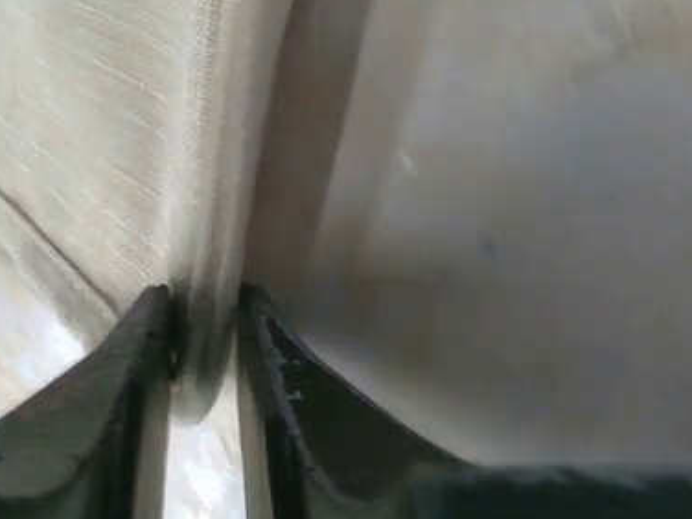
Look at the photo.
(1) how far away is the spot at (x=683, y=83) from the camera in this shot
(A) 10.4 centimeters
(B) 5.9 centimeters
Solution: (A) 10.4 centimeters
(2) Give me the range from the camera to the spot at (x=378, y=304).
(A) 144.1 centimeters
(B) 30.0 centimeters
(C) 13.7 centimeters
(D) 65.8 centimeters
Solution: (C) 13.7 centimeters
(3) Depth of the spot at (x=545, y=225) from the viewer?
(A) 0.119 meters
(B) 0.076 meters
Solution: (A) 0.119 meters
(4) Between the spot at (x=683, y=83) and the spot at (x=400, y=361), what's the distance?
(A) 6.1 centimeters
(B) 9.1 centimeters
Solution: (A) 6.1 centimeters
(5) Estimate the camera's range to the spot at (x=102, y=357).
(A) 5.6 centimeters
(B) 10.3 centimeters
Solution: (B) 10.3 centimeters
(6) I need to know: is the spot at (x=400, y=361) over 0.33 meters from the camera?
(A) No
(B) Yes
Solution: (A) No
